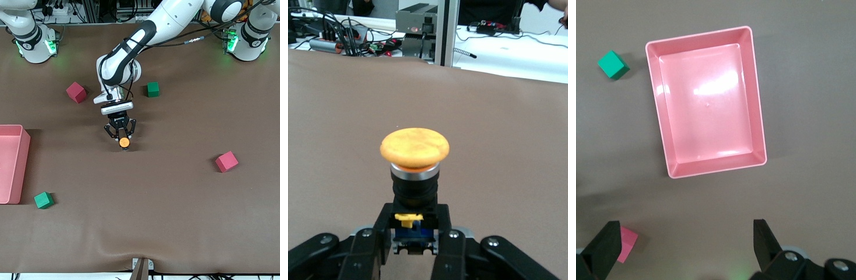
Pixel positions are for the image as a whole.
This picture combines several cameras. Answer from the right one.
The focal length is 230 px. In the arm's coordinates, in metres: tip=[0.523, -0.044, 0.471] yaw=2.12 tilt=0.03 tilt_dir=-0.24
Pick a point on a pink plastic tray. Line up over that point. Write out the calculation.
Pink plastic tray: pixel (756, 105)
Going straight down, the gripper lands at: (700, 138)
Error right in the picture: about 0.136 m
Error up in the picture: about 0.089 m
Picture right, in the arm's axes = (cos(yaw), sin(yaw)) = (cos(2.12), sin(2.12)) = (-0.522, 0.853)
Picture up, in the arm's axes = (-sin(yaw), cos(yaw)) = (-0.853, -0.522)
Move = error right * picture right + error up * picture up = 0.136 * (-0.522, 0.853) + 0.089 * (-0.853, -0.522) = (-0.147, 0.070) m
Target = tip + move = (0.523, -0.044) + (-0.147, 0.070) = (0.376, 0.026) m
Distance to move = sqrt((-0.147)^2 + 0.070^2) = 0.163 m
Lined up to begin with (within 0.02 m)? 0.163 >= 0.02, so no
